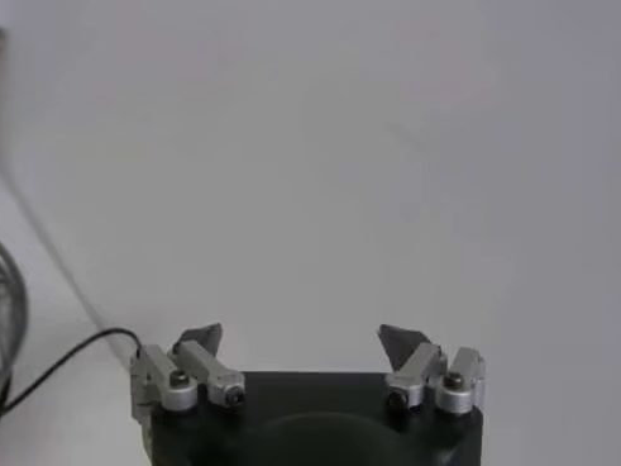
For the spot at x=292, y=379 and the spot at x=124, y=371, which is farther from the camera? The spot at x=124, y=371.
For the spot at x=14, y=67 and the spot at x=506, y=20, which is farther from the camera? The spot at x=14, y=67.
For the spot at x=51, y=274 and the spot at x=400, y=256, which is farther from the camera? The spot at x=51, y=274.
How far into the scene is the spot at x=495, y=91, counting from the camera? 31 centimetres.
Determine the distance from the spot at x=495, y=91 to the spot at x=14, y=67. 87 centimetres.
